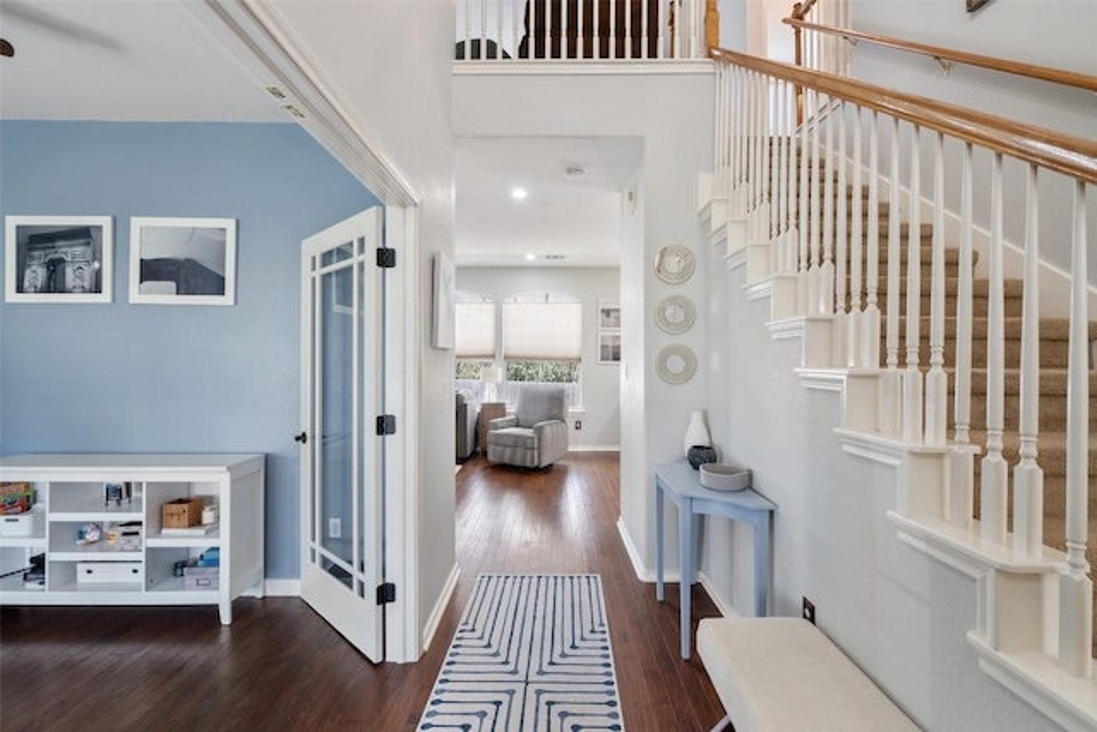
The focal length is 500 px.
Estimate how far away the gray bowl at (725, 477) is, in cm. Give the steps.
Endpoints: (699, 476), (751, 479)
Actual span ≈ 24.4 cm
Span in pixels = √((751 − 699)² + (479 − 476)²) = 52 px
Depth = focal length × actual span / span in pixels = 500 × 24.4 / 52 = 234.6 cm
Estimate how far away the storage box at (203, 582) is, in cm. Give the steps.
Endpoints: (183, 581), (219, 581)
Actual span ≈ 18.6 cm
Span in pixels = 219 − 183 = 36 px
Depth = focal length × actual span / span in pixels = 500 × 18.6 / 36 = 258.3 cm
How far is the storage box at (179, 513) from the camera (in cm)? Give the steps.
Endpoints: (160, 512), (202, 512)
Actual span ≈ 21.3 cm
Span in pixels = 202 − 160 = 42 px
Depth = focal length × actual span / span in pixels = 500 × 21.3 / 42 = 253.6 cm
